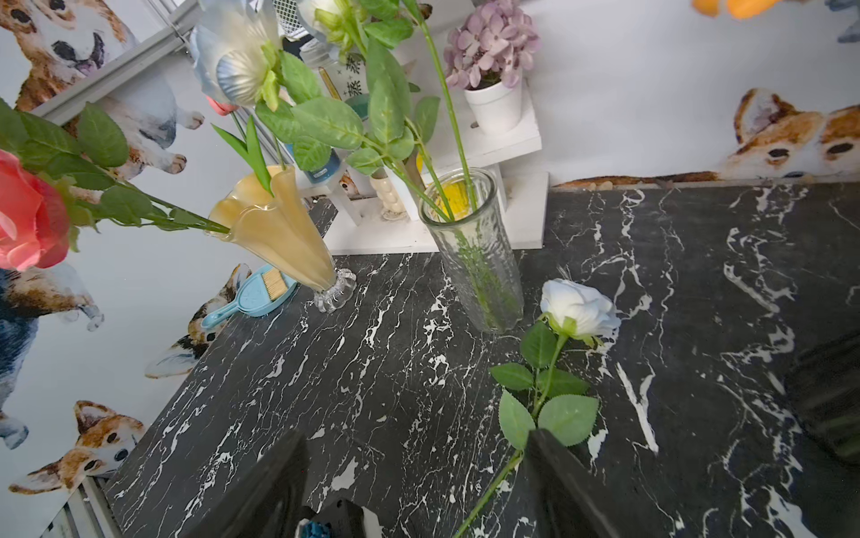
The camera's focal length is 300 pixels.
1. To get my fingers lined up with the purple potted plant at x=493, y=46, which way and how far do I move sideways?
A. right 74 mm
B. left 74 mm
A
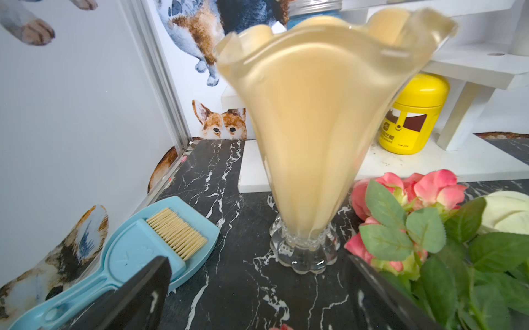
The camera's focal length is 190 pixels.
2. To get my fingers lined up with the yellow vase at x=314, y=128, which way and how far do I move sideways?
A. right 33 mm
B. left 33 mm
A
